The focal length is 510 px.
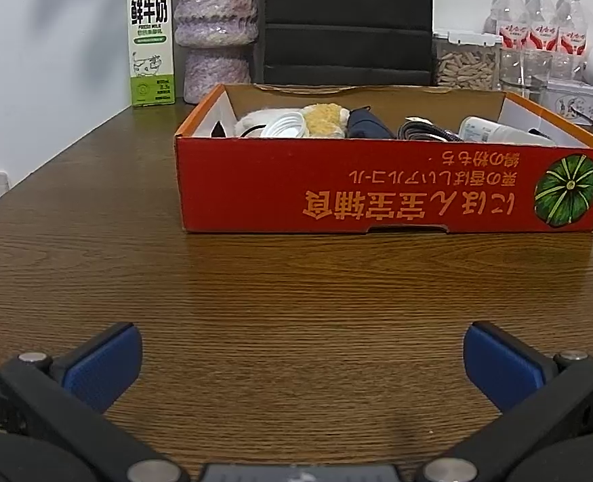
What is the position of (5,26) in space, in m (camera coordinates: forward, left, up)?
(0.819, 0.581, 0.412)

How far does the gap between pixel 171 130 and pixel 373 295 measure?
43.7 cm

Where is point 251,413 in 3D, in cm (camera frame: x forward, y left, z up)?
(21.2, 1.9, -7.5)

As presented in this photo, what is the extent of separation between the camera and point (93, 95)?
88.0 centimetres

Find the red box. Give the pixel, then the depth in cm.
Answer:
[389,195], 34.5 cm

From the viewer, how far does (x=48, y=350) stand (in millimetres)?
242

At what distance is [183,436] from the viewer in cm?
19.8

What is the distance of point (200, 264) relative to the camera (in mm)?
326

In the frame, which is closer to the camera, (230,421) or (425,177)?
(230,421)

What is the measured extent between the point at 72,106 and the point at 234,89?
20.44 inches

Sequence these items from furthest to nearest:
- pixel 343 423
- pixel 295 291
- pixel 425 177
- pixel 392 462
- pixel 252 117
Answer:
pixel 252 117 > pixel 425 177 > pixel 295 291 > pixel 343 423 > pixel 392 462

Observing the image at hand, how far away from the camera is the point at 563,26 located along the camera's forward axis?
2.452ft

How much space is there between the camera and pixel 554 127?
0.42 meters

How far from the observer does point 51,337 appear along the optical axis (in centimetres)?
25.1

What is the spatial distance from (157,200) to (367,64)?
0.44 metres

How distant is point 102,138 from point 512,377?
0.60 metres

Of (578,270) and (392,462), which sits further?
(578,270)

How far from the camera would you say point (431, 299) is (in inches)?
11.37
